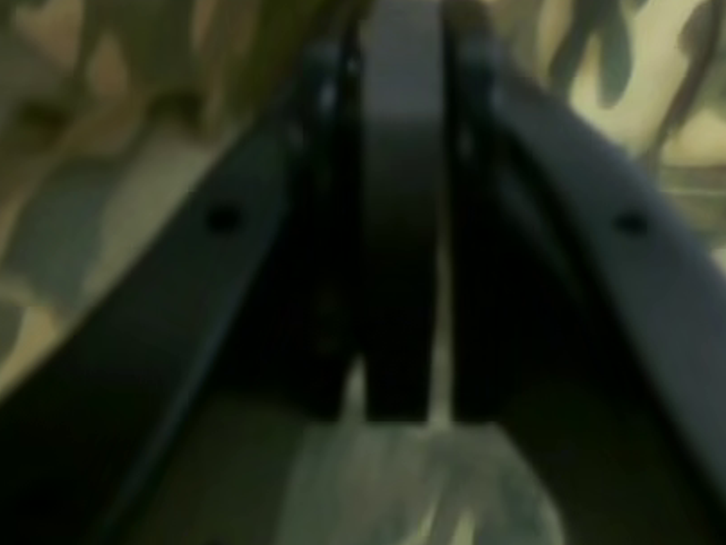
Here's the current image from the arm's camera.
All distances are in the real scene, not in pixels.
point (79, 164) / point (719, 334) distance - 0.159m
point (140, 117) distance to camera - 0.214m
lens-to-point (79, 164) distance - 0.202m
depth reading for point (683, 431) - 0.061m
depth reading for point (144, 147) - 0.206m
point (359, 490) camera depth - 0.254m
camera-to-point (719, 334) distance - 0.069m
